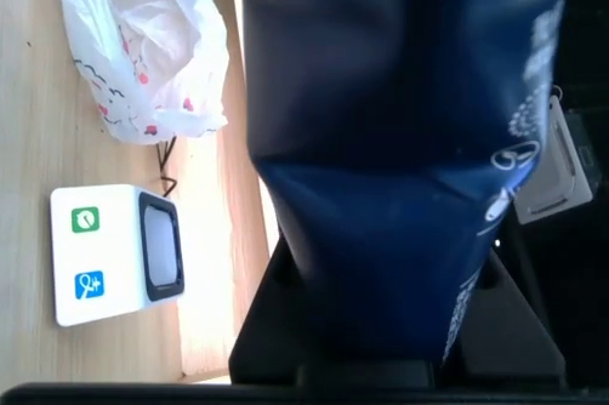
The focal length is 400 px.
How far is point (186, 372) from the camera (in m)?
0.558
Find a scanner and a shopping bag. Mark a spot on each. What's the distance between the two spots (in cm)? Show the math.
Scanner: at (117, 254), depth ≈ 28.2 cm
Shopping bag: at (146, 47), depth ≈ 54.7 cm
Difference in the image plane ≈ 26.6 cm
Depth difference = 54.7 − 28.2 = 26.5 cm
Distance = √(difference in the image plane² + depth difference²) = √(26.6² + 26.5²) = 37.5 cm
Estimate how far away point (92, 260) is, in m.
0.276
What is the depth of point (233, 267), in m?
0.621
